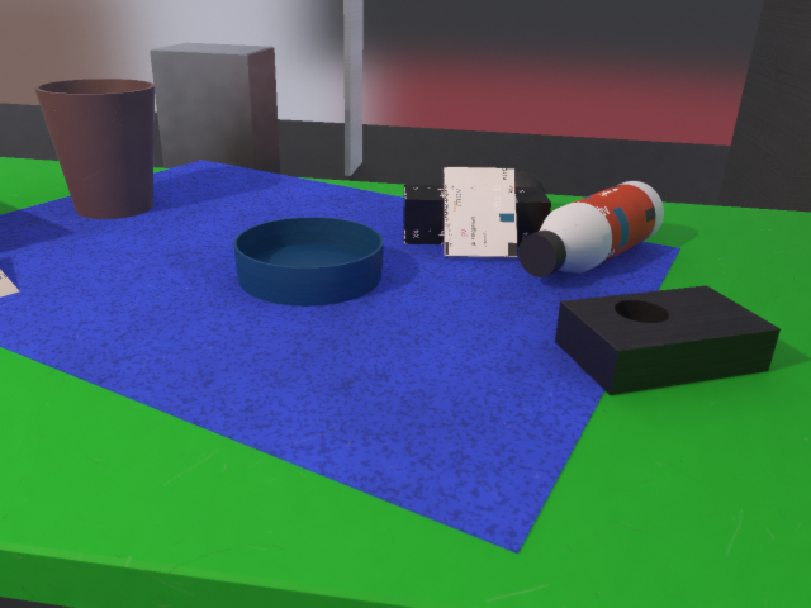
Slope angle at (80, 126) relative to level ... 82 deg
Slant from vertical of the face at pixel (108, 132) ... 8 deg
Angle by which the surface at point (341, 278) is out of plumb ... 1 deg
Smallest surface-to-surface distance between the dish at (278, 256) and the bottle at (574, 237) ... 94 mm
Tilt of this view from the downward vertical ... 65 deg
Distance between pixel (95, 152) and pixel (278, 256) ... 185 mm
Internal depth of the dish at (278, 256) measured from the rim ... 21 mm
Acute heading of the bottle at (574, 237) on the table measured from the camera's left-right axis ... 48 deg
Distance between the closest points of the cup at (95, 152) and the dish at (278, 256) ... 151 mm
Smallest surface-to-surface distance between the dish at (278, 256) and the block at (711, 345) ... 129 mm
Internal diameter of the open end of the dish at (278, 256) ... 99 mm
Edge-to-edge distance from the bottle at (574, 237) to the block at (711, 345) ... 60 mm
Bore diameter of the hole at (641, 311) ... 30 mm
